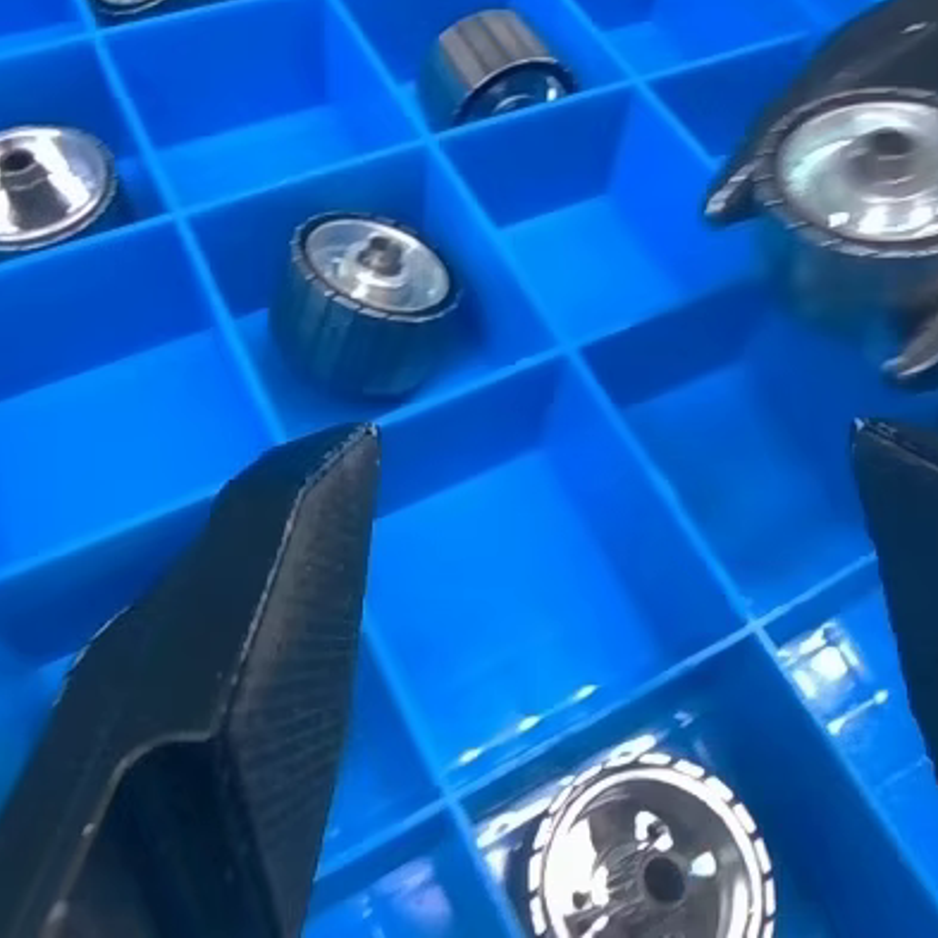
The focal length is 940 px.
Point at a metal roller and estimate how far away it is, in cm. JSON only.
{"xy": [363, 306], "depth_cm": 17.8}
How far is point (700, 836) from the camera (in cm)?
14.2
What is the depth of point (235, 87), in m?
0.227
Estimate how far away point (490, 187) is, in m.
0.214
